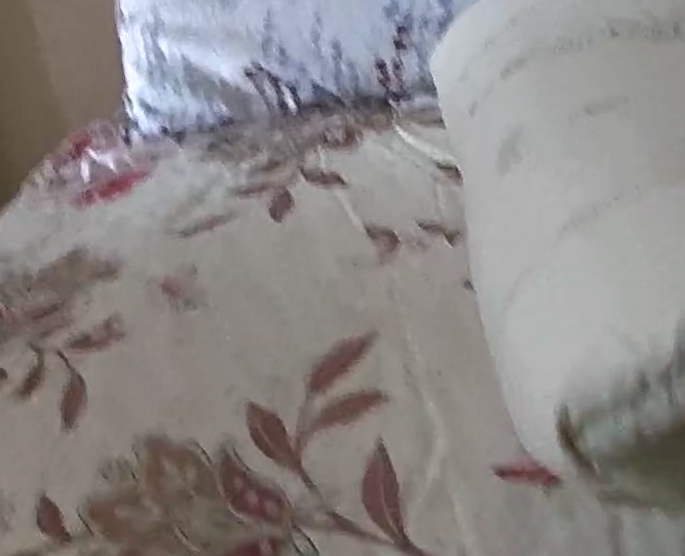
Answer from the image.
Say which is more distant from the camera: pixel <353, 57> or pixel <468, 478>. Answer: Pixel <353, 57>
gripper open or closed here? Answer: Can't tell, no clearly identifiable gripper jaws are visible in the frame.
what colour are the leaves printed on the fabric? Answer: reddish brown
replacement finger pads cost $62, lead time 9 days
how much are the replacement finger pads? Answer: The replacement finger pads cost $62.
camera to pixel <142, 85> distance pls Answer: Approximately 461 millimetres
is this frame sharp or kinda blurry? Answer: It's soft and a bit blurry, with smeared detail.
